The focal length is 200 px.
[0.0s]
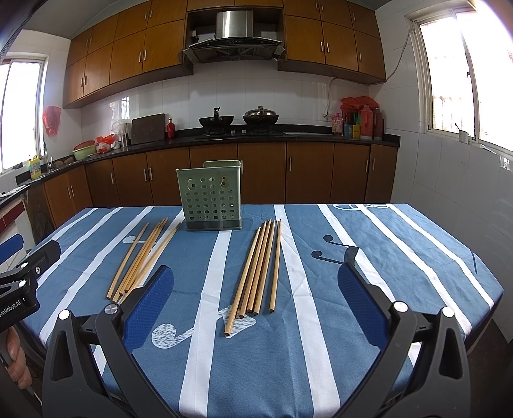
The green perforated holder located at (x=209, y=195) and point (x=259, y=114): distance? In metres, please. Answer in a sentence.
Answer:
Between the green perforated holder located at (x=209, y=195) and point (x=259, y=114), the distance is 1.40 metres.
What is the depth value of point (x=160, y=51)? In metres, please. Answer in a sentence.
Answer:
The distance from the camera to point (x=160, y=51) comes out to 1.22 metres.
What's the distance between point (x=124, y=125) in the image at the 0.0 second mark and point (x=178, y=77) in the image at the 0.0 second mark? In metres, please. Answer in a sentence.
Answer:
The actual distance between point (x=124, y=125) in the image at the 0.0 second mark and point (x=178, y=77) in the image at the 0.0 second mark is close to 0.81 metres.
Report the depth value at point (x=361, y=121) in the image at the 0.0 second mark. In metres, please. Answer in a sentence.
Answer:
The distance from the camera to point (x=361, y=121) in the image at the 0.0 second mark comes out to 1.67 metres.
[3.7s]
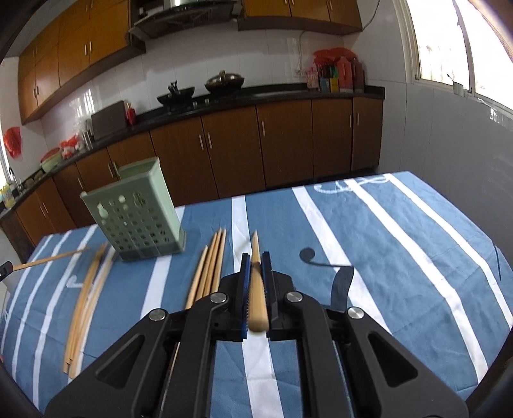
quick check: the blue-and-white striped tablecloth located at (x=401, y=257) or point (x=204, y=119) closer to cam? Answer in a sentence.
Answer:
Looking at the blue-and-white striped tablecloth located at (x=401, y=257) and point (x=204, y=119), what sits nearer the lens is the blue-and-white striped tablecloth located at (x=401, y=257).
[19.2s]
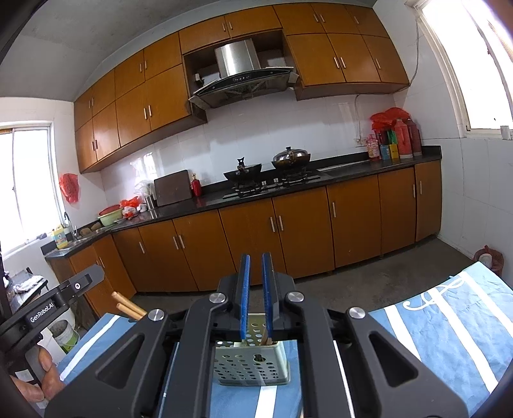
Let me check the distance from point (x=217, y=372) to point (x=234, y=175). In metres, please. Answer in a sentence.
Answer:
Point (x=217, y=372) and point (x=234, y=175) are 1.37 metres apart.
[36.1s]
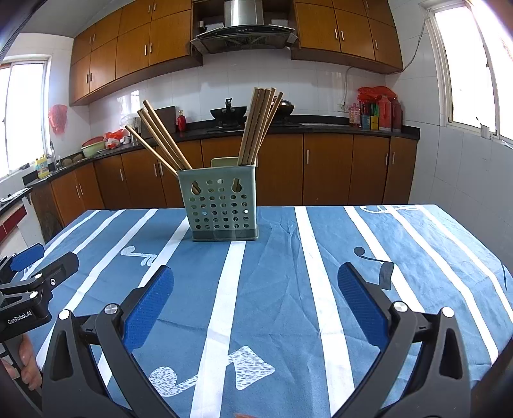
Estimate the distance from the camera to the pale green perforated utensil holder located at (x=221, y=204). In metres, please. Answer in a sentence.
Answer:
The pale green perforated utensil holder located at (x=221, y=204) is at a depth of 0.34 metres.
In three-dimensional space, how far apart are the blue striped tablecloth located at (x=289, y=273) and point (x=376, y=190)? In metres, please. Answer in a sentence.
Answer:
Point (x=376, y=190) lies at a distance from the blue striped tablecloth located at (x=289, y=273) of about 1.65 metres.
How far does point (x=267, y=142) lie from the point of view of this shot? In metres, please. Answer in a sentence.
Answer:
The distance between the lens and point (x=267, y=142) is 1.39 metres.
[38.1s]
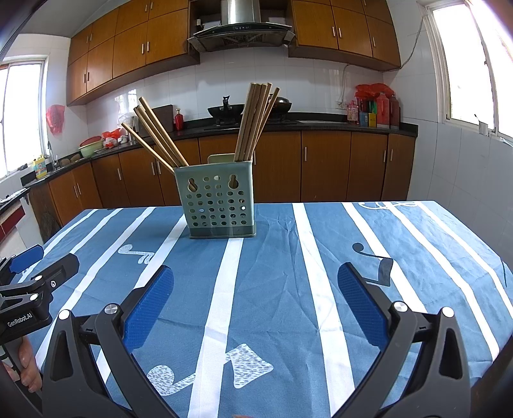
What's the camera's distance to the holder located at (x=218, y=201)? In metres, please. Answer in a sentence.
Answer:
Measured from the camera, the holder located at (x=218, y=201) is 0.34 metres away.
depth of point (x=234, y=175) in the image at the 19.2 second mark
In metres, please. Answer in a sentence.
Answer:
The z-distance from the camera to point (x=234, y=175) in the image at the 19.2 second mark is 1.51 metres.
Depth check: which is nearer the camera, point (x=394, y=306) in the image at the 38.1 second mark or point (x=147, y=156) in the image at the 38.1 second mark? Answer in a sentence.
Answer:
Between point (x=394, y=306) in the image at the 38.1 second mark and point (x=147, y=156) in the image at the 38.1 second mark, the one closer to the camera is point (x=394, y=306) in the image at the 38.1 second mark.
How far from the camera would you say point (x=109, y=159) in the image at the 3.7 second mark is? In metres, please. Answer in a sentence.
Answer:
The range from the camera to point (x=109, y=159) in the image at the 3.7 second mark is 1.17 metres.
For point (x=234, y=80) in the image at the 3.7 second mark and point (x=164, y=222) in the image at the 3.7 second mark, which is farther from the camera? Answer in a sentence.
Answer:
Between point (x=234, y=80) in the image at the 3.7 second mark and point (x=164, y=222) in the image at the 3.7 second mark, the one lying at greater depth is point (x=234, y=80) in the image at the 3.7 second mark.
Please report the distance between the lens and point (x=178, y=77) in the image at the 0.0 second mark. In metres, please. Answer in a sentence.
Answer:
The camera depth at point (x=178, y=77) in the image at the 0.0 second mark is 1.66 metres.
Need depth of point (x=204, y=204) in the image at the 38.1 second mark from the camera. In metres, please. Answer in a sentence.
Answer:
The estimated depth of point (x=204, y=204) in the image at the 38.1 second mark from the camera is 0.34 metres.
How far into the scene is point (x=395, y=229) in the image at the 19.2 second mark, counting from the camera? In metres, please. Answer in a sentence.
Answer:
The photo places point (x=395, y=229) in the image at the 19.2 second mark at a depth of 1.31 metres.
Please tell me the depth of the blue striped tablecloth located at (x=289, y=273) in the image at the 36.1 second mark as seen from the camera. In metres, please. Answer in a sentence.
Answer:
Seen from the camera, the blue striped tablecloth located at (x=289, y=273) in the image at the 36.1 second mark lies at a depth of 0.29 metres.
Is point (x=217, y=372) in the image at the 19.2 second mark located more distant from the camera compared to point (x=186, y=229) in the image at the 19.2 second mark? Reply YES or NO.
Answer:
NO
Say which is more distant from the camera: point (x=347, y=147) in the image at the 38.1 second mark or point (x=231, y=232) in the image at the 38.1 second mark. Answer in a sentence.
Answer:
Given point (x=347, y=147) in the image at the 38.1 second mark and point (x=231, y=232) in the image at the 38.1 second mark, the farther one from the lens is point (x=347, y=147) in the image at the 38.1 second mark.
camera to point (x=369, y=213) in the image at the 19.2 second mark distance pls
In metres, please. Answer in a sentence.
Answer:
Point (x=369, y=213) in the image at the 19.2 second mark lies at roughly 1.30 metres from the camera.
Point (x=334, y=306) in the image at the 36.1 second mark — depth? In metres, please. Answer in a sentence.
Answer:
The distance between the lens and point (x=334, y=306) in the image at the 36.1 second mark is 0.22 metres.
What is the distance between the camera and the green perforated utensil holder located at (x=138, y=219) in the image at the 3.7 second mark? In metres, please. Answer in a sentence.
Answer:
From the lens, the green perforated utensil holder located at (x=138, y=219) in the image at the 3.7 second mark is about 0.25 metres away.
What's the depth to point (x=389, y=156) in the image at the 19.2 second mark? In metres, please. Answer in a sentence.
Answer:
Measured from the camera, point (x=389, y=156) in the image at the 19.2 second mark is 1.51 metres away.
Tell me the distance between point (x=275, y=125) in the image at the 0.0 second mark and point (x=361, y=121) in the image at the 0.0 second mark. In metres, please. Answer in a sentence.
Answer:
As the crow flies, point (x=275, y=125) in the image at the 0.0 second mark to point (x=361, y=121) in the image at the 0.0 second mark is 0.91 metres.
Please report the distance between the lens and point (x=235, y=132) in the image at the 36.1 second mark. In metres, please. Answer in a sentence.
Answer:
The depth of point (x=235, y=132) in the image at the 36.1 second mark is 1.35 metres.
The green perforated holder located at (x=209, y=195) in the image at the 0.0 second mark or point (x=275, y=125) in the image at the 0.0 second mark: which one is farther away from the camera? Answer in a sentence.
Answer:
Given the green perforated holder located at (x=209, y=195) in the image at the 0.0 second mark and point (x=275, y=125) in the image at the 0.0 second mark, the farther one from the lens is point (x=275, y=125) in the image at the 0.0 second mark.
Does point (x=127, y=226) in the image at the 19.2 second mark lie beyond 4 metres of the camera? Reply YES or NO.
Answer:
NO
